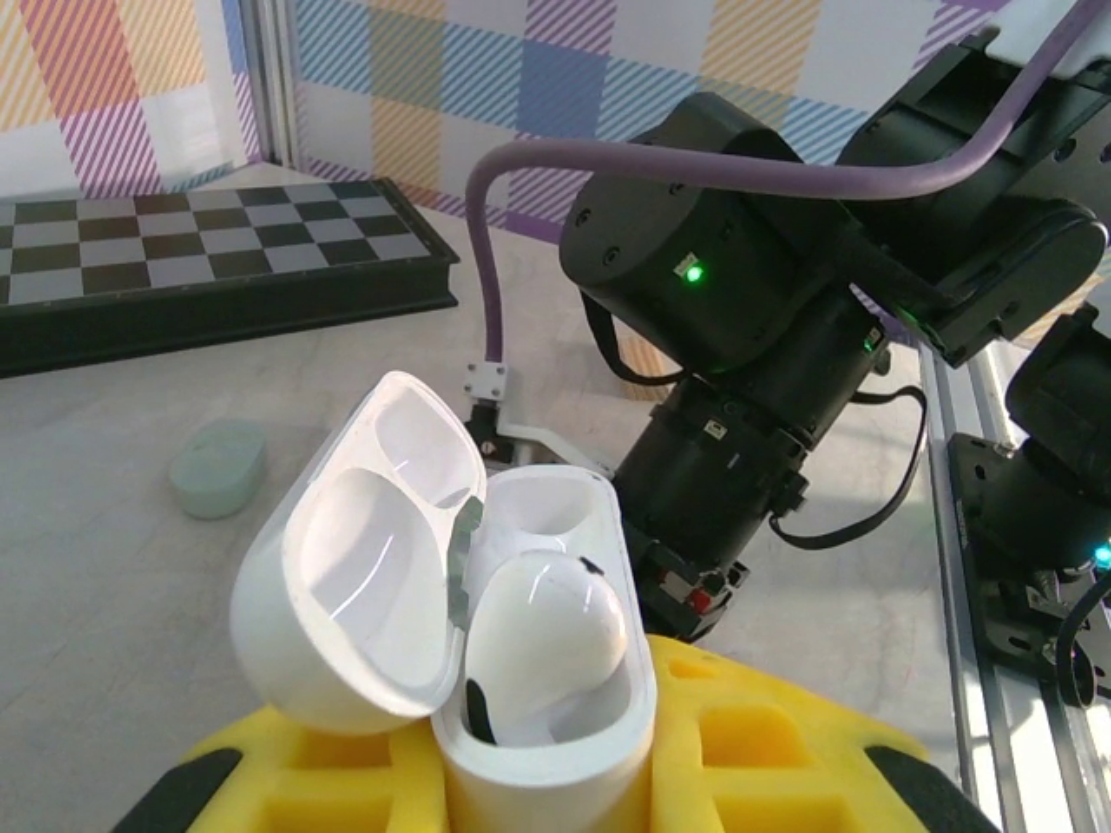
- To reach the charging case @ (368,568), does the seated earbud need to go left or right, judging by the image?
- Left
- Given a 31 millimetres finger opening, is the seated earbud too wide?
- Nope
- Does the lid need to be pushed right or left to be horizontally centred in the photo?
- Right
